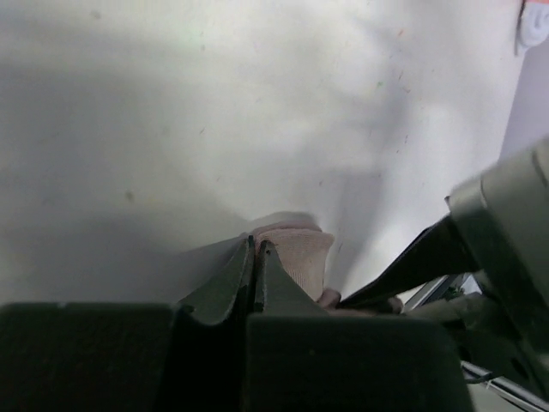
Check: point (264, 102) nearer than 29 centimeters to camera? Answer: Yep
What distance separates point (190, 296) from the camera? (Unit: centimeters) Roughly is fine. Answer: I'd estimate 8 centimeters.
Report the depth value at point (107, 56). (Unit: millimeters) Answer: About 92 millimeters from the camera.
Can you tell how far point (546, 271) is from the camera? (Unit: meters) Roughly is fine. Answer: About 0.06 meters from the camera.
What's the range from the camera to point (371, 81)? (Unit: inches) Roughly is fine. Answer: Around 8 inches.
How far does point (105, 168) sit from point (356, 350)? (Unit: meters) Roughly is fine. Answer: 0.09 meters or so.
